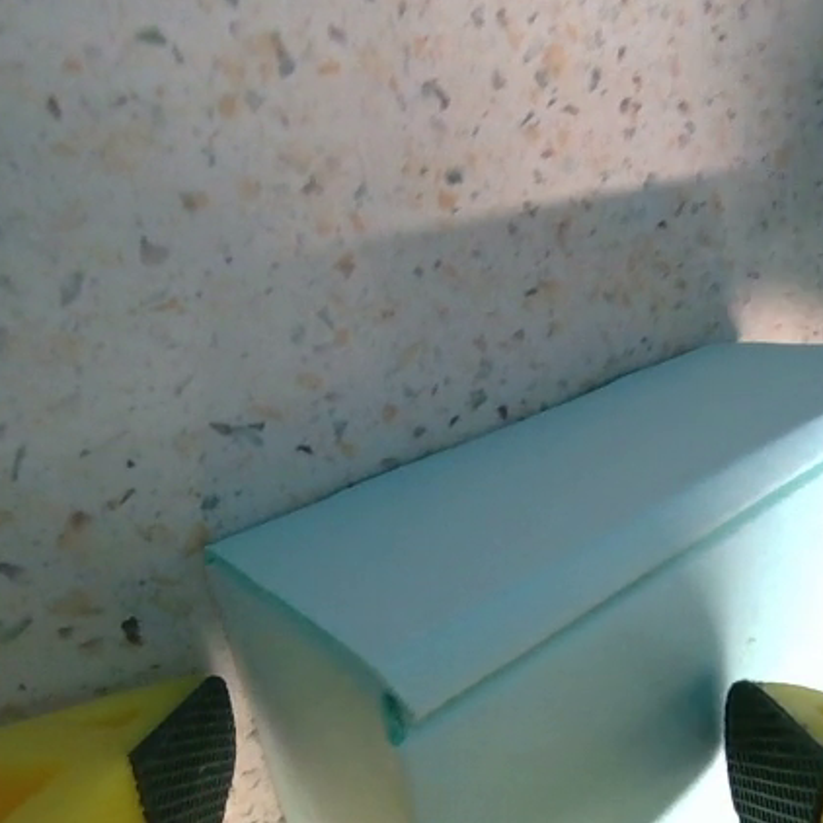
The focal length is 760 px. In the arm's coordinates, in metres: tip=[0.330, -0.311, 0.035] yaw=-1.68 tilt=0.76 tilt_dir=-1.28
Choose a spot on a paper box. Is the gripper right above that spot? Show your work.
Paper box: pixel (627, 560)
Going straight down, the gripper lands at: (480, 718)
Error right in the image ≈ 0.003 m
Error up in the image ≈ 0.025 m
Image right, in the arm's axes = (cos(yaw), sin(yaw)) = (cos(-1.68), sin(-1.68)) = (-0.109, -0.994)
Image up, in the arm's axes = (-sin(yaw), cos(yaw)) = (0.994, -0.109)
Move = error right × image right + error up × image up = 0.003 × (-0.109, -0.994) + 0.025 × (0.994, -0.109) = (0.025, -0.006) m
New position = tip + move = (0.330, -0.311) + (0.025, -0.006) = (0.355, -0.317) m
Length of the move = √(0.025² + (-0.006)²) = 0.026 m
Lined up (within 0.02 m)? 0.026 ≥ 0.02, so no
